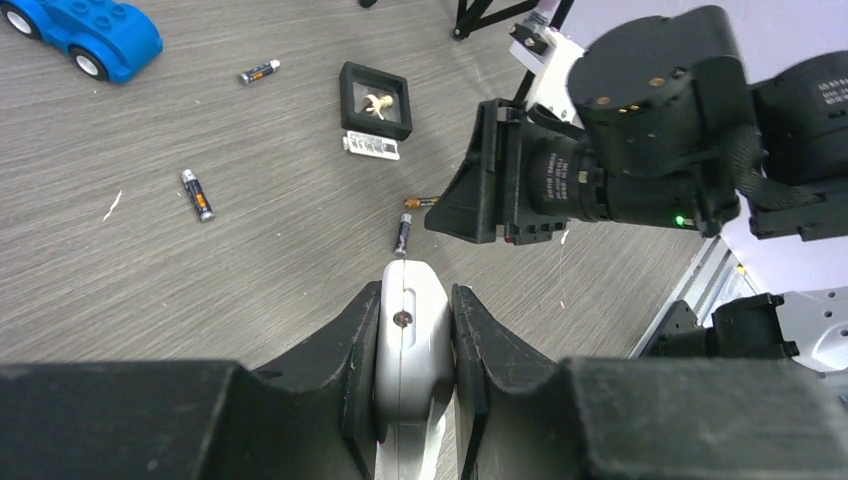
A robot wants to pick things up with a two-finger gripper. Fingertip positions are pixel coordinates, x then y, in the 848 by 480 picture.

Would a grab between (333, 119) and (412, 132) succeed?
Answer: Yes

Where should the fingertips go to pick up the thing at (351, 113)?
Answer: [[334, 118], [411, 140]]

